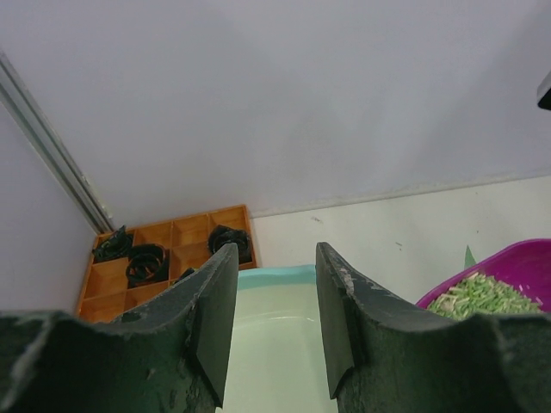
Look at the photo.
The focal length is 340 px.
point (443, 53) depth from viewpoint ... 58.9 centimetres
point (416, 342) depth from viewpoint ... 4.4 centimetres
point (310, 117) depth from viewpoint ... 64.9 centimetres
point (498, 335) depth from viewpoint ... 3.2 centimetres
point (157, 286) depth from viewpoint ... 64.3 centimetres
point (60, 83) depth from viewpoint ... 55.8 centimetres
